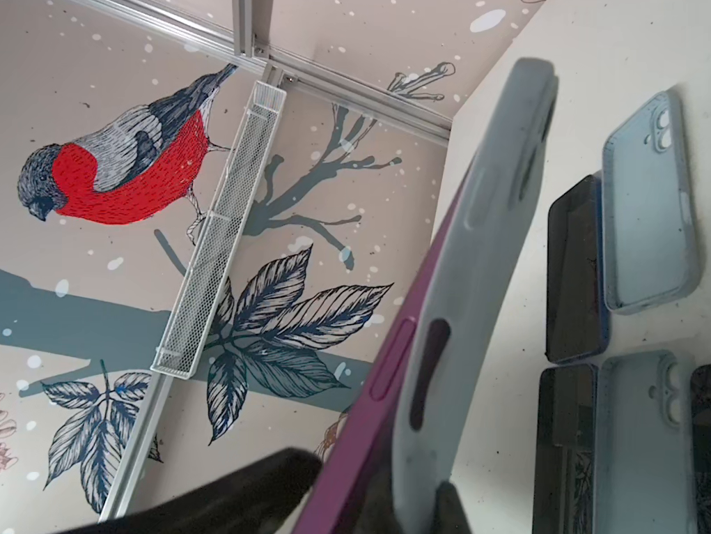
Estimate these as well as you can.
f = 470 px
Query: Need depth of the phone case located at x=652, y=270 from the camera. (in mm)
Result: 324
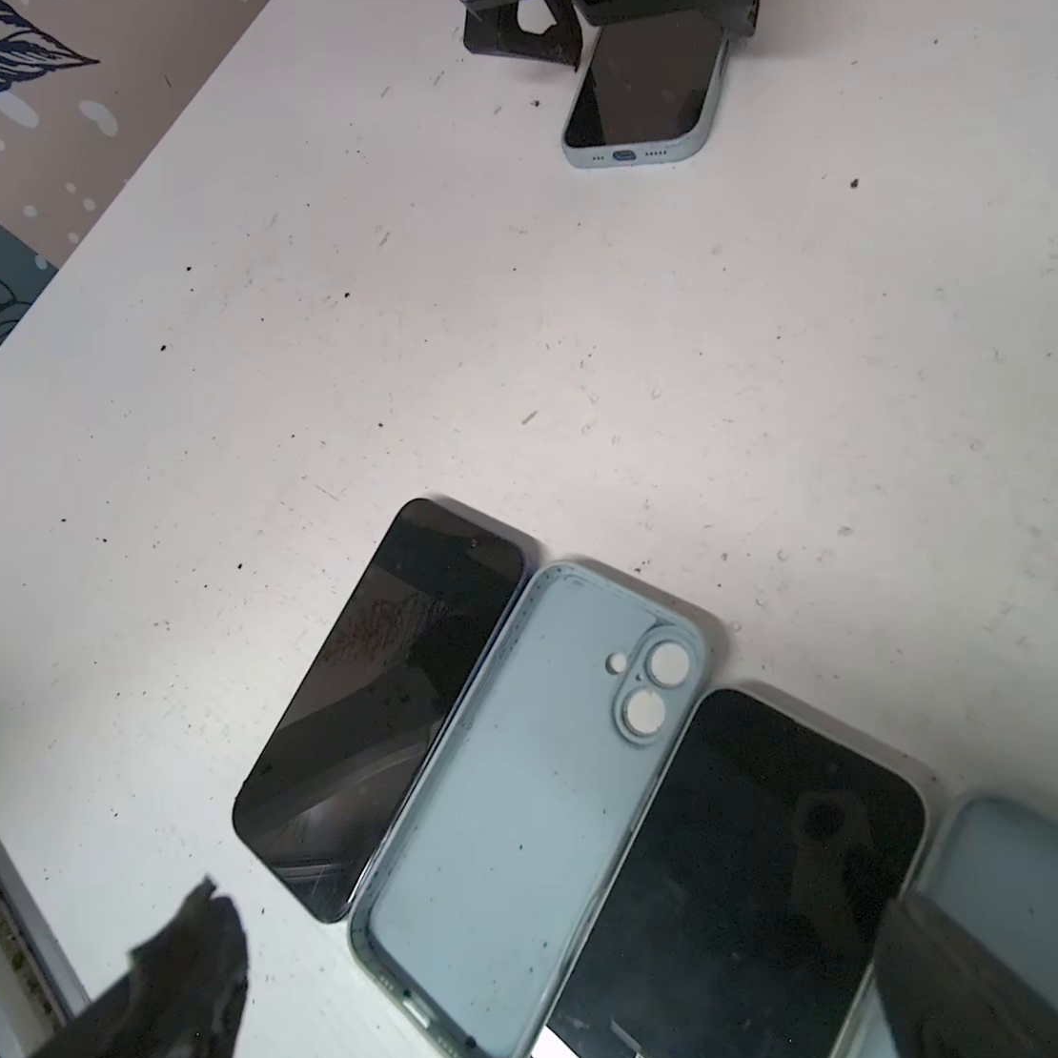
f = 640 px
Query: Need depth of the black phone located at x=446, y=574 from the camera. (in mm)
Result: 259
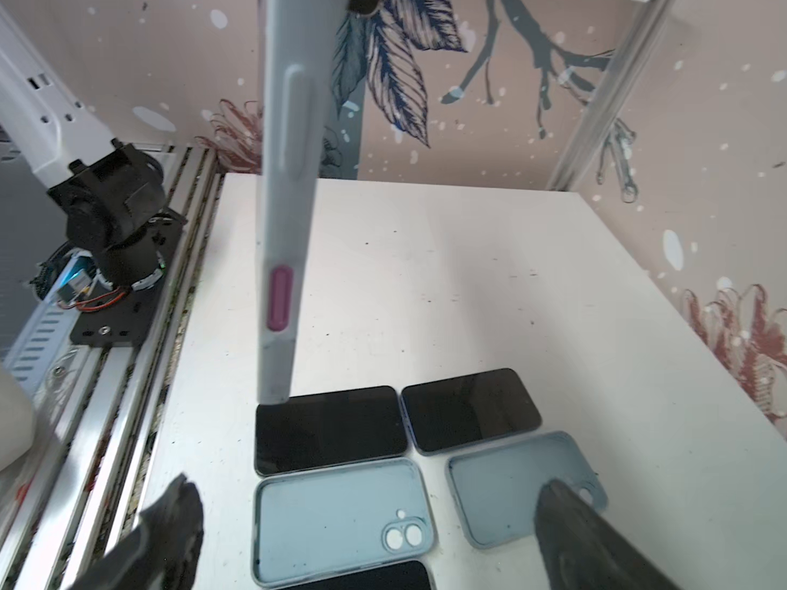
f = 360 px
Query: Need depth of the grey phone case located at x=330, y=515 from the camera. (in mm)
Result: 314
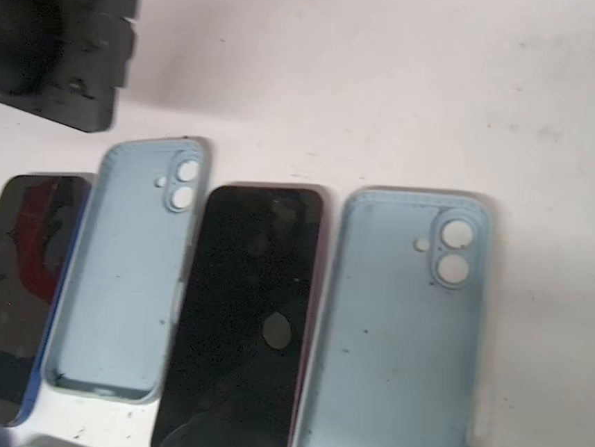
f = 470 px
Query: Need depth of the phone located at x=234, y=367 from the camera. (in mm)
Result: 240
